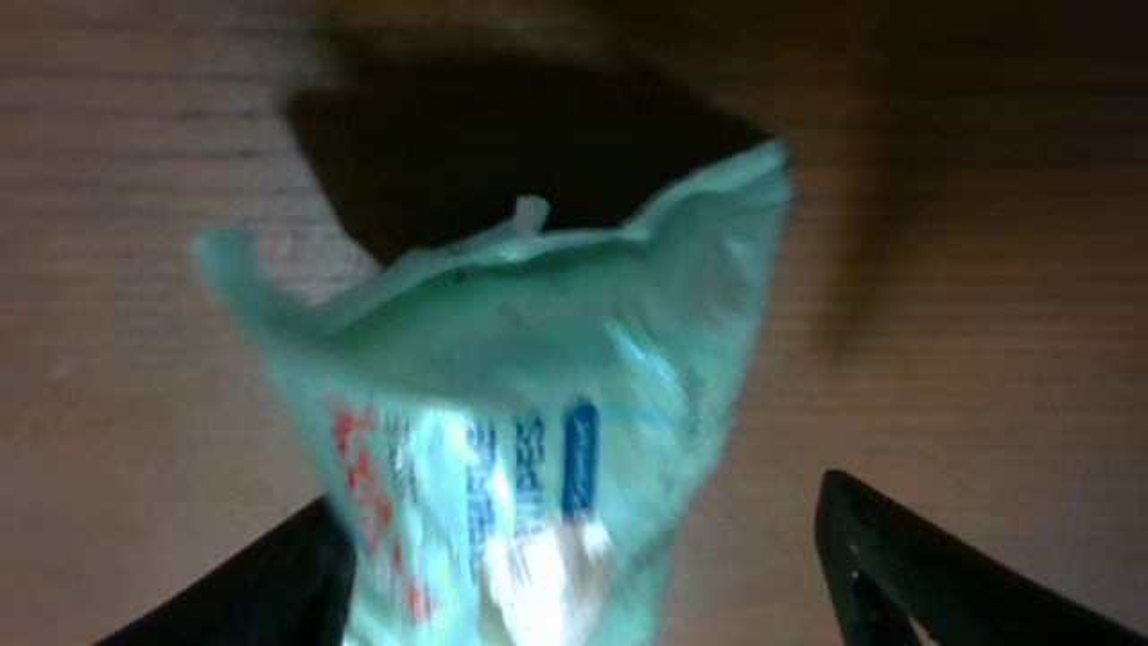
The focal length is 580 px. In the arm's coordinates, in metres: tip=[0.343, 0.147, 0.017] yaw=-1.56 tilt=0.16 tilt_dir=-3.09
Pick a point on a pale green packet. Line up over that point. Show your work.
Pale green packet: pixel (508, 384)
Where the gripper would land: (567, 534)
Offset right in the image ~ -0.008 m
Offset up in the image ~ 0.034 m
Image right, in the arm's axes = (cos(yaw), sin(yaw)) = (cos(-1.56), sin(-1.56)) = (0.011, -1.000)
Image up, in the arm's axes = (-sin(yaw), cos(yaw)) = (1.000, 0.011)
Move = offset right * image right + offset up * image up = -0.008 * (0.011, -1.000) + 0.034 * (1.000, 0.011) = (0.034, 0.008) m
Goal = tip + move = (0.343, 0.147) + (0.034, 0.008) = (0.377, 0.155) m
Length of the move = sqrt(0.034**2 + 0.008**2) = 0.035 m
Lined up to begin with (within 0.02 m)? 0.035 >= 0.02, so no
